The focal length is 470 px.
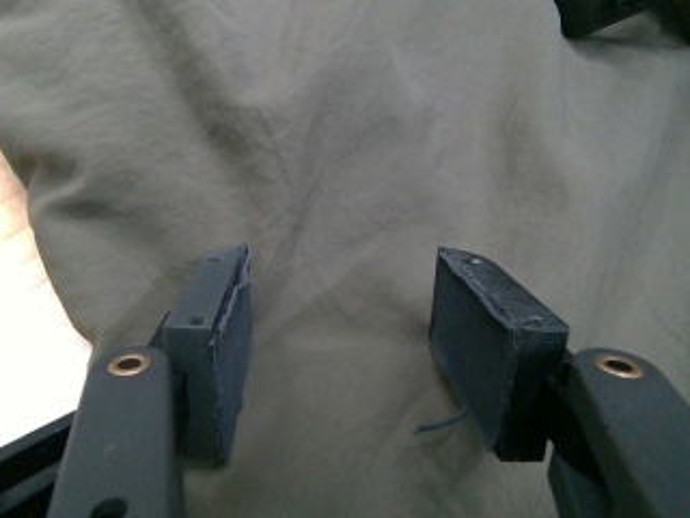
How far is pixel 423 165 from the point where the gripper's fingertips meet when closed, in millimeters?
54

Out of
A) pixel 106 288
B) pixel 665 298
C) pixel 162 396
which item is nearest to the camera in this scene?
pixel 162 396

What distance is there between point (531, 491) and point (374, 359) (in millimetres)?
44

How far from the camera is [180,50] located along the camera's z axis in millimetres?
128

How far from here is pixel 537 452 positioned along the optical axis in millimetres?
79

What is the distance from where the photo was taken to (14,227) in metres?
0.101

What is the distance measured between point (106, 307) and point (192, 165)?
0.040m

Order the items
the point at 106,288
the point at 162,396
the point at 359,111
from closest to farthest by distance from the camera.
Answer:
the point at 162,396, the point at 106,288, the point at 359,111

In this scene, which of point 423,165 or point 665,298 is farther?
point 665,298

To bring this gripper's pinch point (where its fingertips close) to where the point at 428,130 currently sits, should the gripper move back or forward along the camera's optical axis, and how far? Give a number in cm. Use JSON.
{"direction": "forward", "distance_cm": 4.0}

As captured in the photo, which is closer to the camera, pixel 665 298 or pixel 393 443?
pixel 393 443

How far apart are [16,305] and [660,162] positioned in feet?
0.732

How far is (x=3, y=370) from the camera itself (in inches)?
3.75

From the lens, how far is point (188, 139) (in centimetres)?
11.2

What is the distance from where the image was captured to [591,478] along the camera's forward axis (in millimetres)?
64

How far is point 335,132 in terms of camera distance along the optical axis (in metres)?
0.136

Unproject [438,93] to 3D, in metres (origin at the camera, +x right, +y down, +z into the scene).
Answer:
(0.032, -0.057, 0.166)

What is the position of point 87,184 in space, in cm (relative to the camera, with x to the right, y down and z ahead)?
(-5.4, -1.6, 9.4)

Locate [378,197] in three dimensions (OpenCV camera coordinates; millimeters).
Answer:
(9, -17, 133)

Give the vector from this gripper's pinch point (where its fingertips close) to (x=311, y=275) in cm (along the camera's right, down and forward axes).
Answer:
(-0.7, -0.4, -0.2)

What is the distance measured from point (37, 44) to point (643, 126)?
213mm

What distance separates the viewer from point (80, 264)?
3.57 inches

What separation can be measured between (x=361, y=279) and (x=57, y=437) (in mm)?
72

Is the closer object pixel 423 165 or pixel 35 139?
pixel 35 139

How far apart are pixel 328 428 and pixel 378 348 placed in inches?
0.86

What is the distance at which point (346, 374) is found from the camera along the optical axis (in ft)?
0.334

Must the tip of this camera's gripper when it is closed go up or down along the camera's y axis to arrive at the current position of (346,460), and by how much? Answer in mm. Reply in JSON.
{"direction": "down", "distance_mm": 33}
